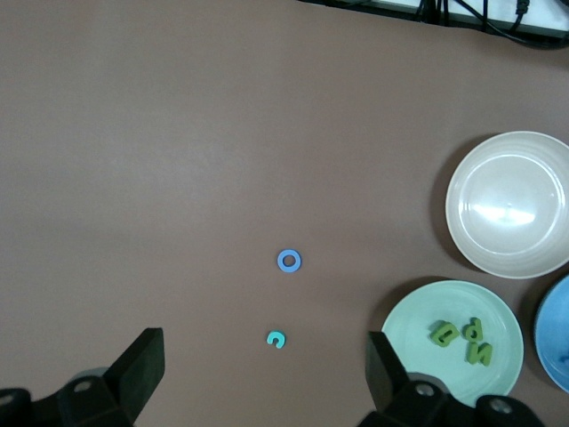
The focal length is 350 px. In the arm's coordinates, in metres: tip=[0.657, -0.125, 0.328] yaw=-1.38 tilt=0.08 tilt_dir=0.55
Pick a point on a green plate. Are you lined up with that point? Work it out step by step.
Green plate: pixel (455, 302)
Going straight down, the gripper lands at: (286, 257)
Gap right in the picture ≈ 0.237 m
Gap up in the picture ≈ -0.066 m
Picture right, in the arm's axes = (cos(yaw), sin(yaw)) = (cos(-1.38), sin(-1.38)) = (0.190, -0.982)
Picture up, in the arm's axes = (-sin(yaw), cos(yaw)) = (0.982, 0.190)
Move = gap right × picture right + gap up × picture up = 0.237 × (0.190, -0.982) + (-0.066) × (0.982, 0.190) = (-0.020, -0.245) m
New position = tip + move = (0.657, -0.125) + (-0.020, -0.245) = (0.637, -0.370) m
Distance to move = √((-0.020)² + (-0.245)²) = 0.246 m
Lined up (within 0.02 m)? 0.246 ≥ 0.02, so no
